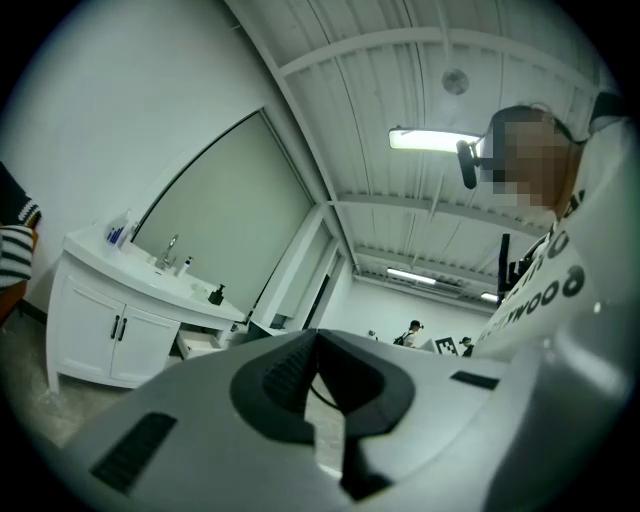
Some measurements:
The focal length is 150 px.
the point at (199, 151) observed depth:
79 cm.
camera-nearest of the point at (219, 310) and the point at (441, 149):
The point at (219, 310).
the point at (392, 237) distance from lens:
276 cm.
